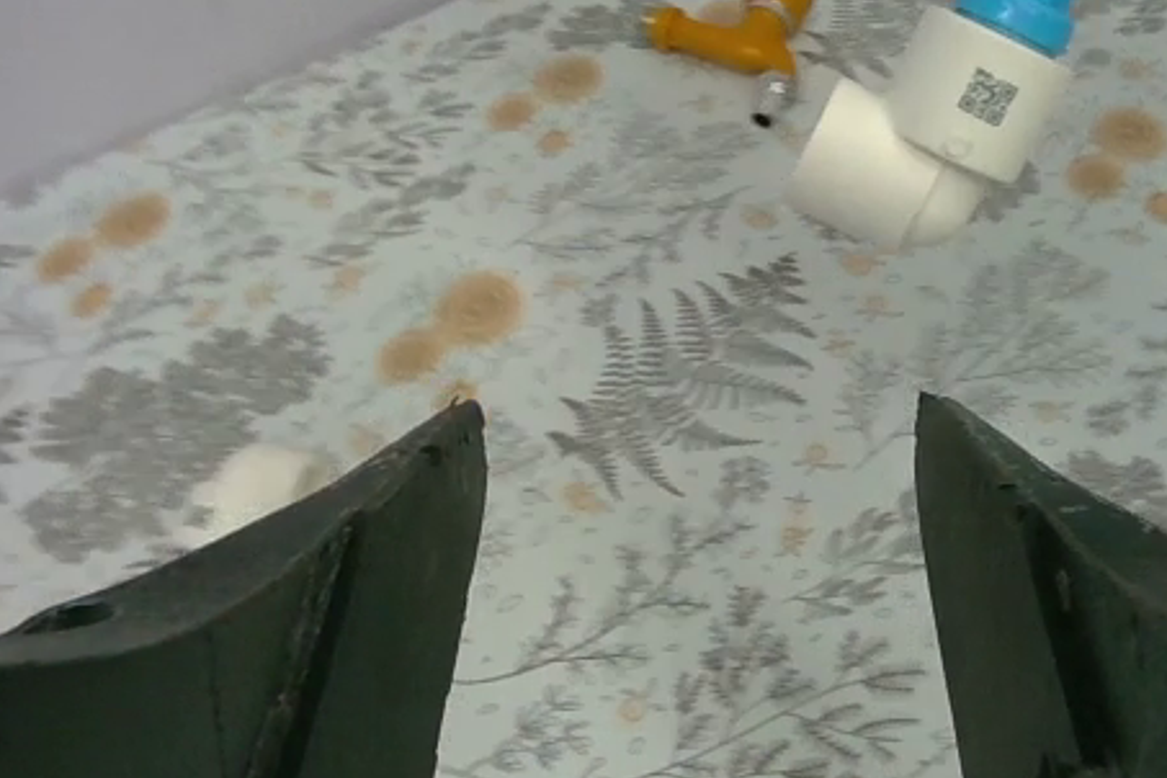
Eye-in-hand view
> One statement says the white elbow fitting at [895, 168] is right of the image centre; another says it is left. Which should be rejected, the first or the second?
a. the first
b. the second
b
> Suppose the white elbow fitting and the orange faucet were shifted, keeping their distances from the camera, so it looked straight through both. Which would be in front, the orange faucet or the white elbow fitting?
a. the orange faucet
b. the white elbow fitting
b
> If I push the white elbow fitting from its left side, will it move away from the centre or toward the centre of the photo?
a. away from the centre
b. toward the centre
a
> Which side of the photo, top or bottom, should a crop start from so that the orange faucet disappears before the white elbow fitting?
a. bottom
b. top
b
